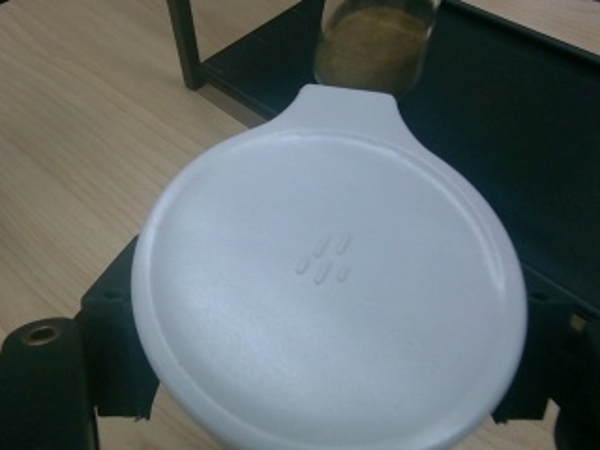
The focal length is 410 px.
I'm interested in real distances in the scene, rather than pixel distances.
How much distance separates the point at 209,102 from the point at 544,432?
1.008 feet

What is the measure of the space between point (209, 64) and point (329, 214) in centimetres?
29.9

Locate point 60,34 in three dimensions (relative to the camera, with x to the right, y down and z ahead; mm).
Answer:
(-241, -192, 391)

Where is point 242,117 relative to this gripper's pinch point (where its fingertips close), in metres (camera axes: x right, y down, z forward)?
(-0.045, -0.092, 0.208)

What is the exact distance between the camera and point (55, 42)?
383 millimetres

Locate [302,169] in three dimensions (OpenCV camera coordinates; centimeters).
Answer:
(0.0, -1.1, 8.5)

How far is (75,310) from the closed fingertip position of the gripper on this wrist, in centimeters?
18.0

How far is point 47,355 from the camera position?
0.06 meters

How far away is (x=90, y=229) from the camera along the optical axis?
260 mm

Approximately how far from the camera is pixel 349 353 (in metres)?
0.07

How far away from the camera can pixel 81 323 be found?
71 mm

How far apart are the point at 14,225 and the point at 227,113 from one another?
0.17 metres

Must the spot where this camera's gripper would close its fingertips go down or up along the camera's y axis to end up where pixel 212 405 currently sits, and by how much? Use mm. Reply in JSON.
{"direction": "down", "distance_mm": 21}

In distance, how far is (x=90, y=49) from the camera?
377 mm

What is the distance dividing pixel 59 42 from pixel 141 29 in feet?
0.27

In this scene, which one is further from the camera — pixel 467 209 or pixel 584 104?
pixel 584 104

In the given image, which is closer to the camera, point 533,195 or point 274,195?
point 274,195

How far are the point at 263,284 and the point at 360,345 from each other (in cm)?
2.0

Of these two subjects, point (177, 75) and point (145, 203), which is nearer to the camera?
point (145, 203)

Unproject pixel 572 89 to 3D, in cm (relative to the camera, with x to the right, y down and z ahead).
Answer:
(21.6, -10.8, 34.0)

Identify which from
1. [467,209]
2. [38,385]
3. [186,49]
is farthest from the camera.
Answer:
[186,49]

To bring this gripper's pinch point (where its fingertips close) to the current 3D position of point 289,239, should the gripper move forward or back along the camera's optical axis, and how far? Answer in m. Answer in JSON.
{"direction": "back", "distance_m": 0.035}

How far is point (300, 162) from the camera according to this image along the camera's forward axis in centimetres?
8.6

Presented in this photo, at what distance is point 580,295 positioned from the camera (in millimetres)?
233

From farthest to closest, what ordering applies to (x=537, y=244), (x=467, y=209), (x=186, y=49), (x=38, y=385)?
(x=186, y=49) → (x=537, y=244) → (x=467, y=209) → (x=38, y=385)

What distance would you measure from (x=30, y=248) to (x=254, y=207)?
0.24 metres

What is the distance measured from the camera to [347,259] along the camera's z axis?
0.08m
